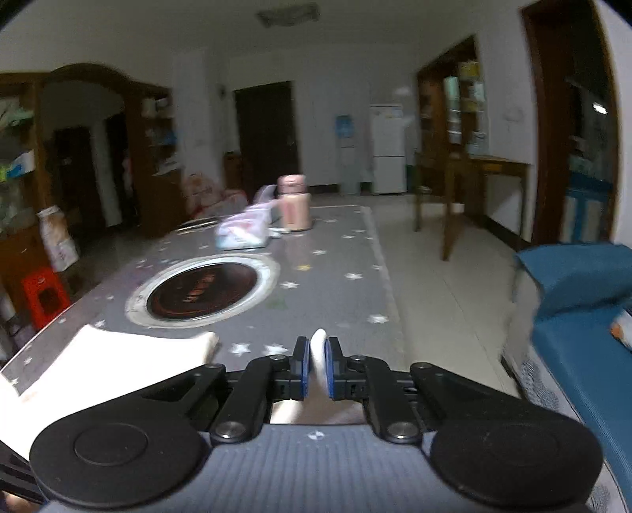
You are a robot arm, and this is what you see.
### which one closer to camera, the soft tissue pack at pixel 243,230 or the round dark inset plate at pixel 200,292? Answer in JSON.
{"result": "round dark inset plate"}

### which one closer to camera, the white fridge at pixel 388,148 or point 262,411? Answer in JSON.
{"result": "point 262,411"}

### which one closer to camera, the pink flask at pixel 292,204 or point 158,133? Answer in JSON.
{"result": "pink flask at pixel 292,204"}

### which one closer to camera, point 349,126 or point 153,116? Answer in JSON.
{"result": "point 153,116"}

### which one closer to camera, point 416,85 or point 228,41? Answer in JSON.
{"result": "point 228,41"}

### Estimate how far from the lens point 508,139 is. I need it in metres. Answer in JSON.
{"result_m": 1.9}

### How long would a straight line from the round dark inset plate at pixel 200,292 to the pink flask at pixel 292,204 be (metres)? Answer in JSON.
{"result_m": 0.4}

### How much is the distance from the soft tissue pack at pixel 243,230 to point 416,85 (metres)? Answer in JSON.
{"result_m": 4.8}

